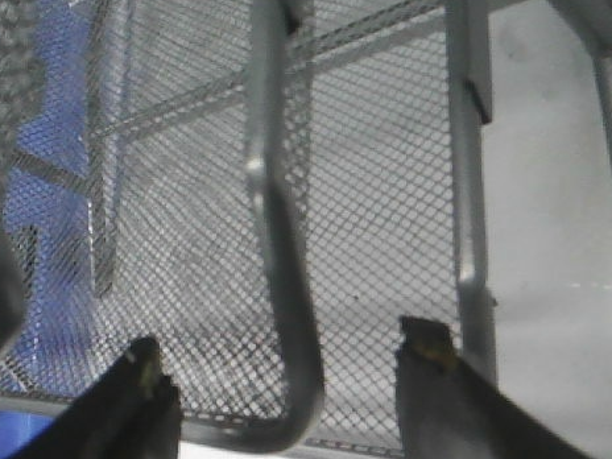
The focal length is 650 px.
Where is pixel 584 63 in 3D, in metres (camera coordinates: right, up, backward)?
(0.085, 0.051, -0.203)

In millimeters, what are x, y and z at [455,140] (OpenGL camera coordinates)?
(32, 19, -142)

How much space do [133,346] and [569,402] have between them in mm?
137

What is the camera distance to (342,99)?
0.26 m

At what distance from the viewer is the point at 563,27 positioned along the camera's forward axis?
0.21 m

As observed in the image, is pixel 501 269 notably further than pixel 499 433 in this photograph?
Yes

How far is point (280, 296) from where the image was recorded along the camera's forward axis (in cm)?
9.6

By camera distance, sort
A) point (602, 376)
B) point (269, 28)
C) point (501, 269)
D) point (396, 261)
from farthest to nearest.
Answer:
1. point (396, 261)
2. point (501, 269)
3. point (602, 376)
4. point (269, 28)

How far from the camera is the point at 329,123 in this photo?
10.39 inches

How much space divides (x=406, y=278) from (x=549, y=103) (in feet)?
0.24

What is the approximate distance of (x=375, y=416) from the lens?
9.07 inches

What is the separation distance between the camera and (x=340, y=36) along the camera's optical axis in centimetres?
26.4

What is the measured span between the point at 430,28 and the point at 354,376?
0.424 ft

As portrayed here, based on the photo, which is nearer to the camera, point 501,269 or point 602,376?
point 602,376

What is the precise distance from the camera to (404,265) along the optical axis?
0.23 metres

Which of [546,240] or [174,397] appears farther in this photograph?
[546,240]

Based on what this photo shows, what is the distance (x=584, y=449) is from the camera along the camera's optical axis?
188mm

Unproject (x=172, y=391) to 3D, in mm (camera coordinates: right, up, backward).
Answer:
(-21, -25, -103)

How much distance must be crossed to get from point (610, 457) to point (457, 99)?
0.11m

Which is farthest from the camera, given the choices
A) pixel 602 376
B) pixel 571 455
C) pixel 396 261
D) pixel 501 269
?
pixel 396 261

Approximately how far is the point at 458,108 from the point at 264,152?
63 millimetres

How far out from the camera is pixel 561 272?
0.20 m

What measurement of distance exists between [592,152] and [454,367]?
0.416ft
